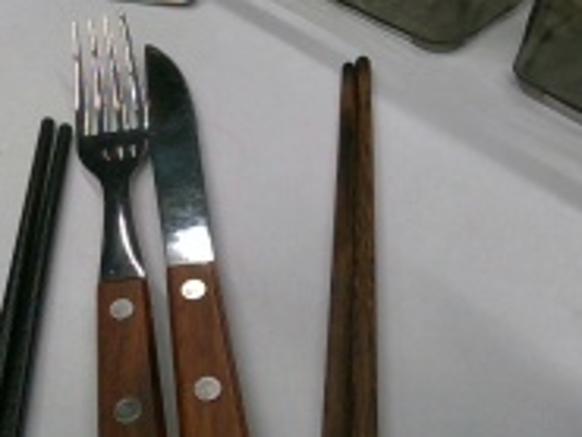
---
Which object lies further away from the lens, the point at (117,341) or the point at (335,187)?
Farther: the point at (335,187)
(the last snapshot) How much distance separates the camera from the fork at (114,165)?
Roughly 8 inches from the viewpoint.
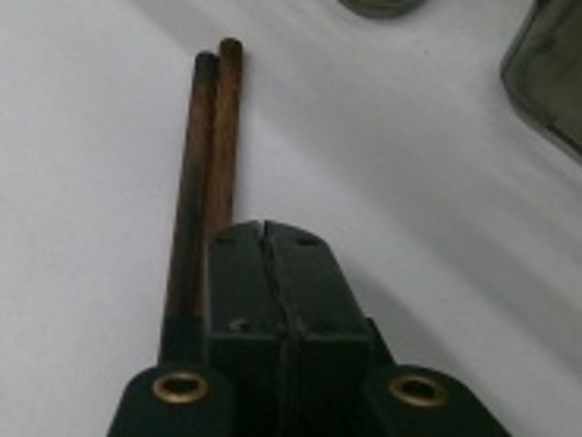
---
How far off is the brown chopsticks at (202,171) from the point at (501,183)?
approx 2 inches
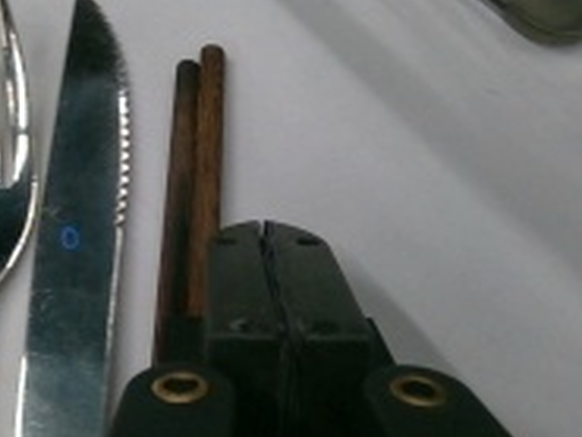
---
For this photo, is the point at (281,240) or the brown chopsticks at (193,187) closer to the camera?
The point at (281,240) is nearer the lens.
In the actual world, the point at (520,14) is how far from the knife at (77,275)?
About 4 inches apart.
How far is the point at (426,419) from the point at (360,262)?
Roughly 2 inches.
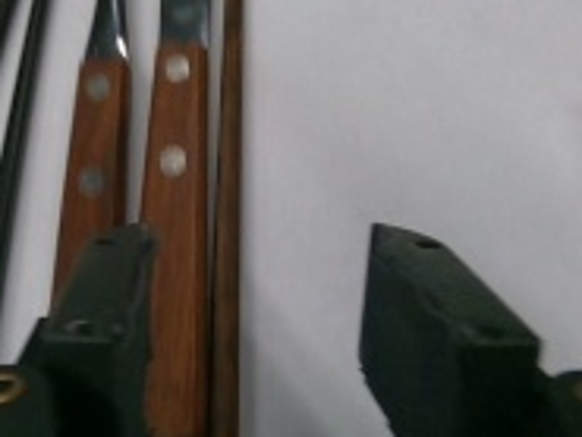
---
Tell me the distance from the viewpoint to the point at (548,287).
Looks like 6 inches.
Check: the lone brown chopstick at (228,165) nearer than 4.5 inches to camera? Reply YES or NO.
NO
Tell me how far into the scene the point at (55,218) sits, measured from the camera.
6 inches, roughly.
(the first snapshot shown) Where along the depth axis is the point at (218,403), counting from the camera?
The depth is 6 inches.
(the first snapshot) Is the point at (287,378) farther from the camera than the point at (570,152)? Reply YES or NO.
NO
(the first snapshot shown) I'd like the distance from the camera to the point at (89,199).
Estimated at 8 inches.
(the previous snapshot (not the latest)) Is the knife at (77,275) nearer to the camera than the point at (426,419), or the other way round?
The point at (426,419), it seems.
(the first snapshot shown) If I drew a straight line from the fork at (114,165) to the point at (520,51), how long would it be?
They're about 5 inches apart.
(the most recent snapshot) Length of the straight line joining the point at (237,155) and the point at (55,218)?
It comes to 2 inches.
